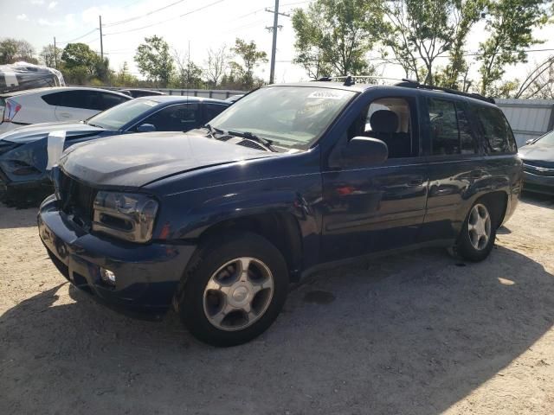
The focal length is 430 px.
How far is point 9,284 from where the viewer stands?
353cm

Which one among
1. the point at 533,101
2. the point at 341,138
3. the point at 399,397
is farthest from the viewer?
the point at 533,101

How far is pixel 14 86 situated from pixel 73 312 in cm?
1537

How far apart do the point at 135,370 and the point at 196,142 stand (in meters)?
1.65

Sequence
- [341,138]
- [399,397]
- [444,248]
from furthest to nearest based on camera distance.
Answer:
[444,248]
[341,138]
[399,397]

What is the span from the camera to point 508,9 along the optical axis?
1875 centimetres

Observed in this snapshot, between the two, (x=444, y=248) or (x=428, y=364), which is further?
(x=444, y=248)

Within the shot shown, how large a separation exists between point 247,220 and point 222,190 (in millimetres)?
350

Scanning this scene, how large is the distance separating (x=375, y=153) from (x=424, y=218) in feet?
3.64

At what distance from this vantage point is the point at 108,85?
5509 centimetres

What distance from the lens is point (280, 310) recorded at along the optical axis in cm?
306

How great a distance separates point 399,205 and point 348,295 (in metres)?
0.90

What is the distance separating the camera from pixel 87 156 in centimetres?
295

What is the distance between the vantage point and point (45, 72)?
628 inches

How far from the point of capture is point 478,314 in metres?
3.60

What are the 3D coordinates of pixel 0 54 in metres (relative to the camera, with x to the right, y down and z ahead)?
(-32.86, -18.15, 51.19)

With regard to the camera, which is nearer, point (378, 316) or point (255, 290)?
point (255, 290)

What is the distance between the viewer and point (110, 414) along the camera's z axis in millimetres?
2199

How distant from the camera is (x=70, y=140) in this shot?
5770 millimetres

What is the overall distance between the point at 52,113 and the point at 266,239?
7305 millimetres

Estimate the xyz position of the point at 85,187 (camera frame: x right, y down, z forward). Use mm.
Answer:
(-1238, -131, 2781)

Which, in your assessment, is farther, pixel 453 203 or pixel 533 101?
pixel 533 101

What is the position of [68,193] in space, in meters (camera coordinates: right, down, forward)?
(-1.43, -0.10, 2.96)
